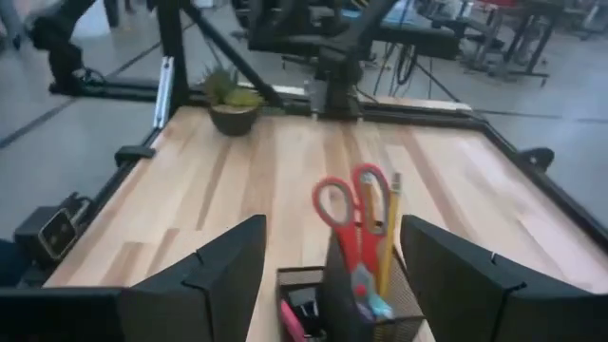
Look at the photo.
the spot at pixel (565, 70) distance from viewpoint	4529 mm.
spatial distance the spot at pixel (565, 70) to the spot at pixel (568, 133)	2258 mm.
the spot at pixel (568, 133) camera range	3028 mm.
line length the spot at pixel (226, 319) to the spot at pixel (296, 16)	448 mm.
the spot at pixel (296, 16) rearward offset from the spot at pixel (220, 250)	360 mm.
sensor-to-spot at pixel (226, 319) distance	69 mm.
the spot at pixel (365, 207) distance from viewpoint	293 mm.
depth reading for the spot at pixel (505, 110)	3294 mm.
